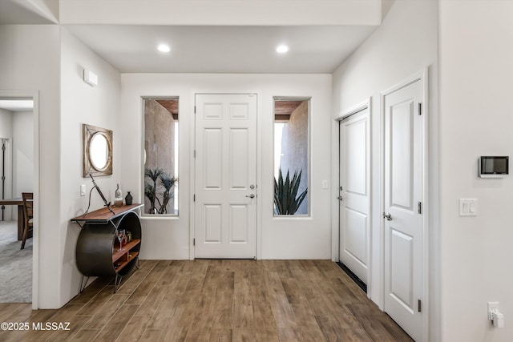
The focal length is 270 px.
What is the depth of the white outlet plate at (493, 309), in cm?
177.9
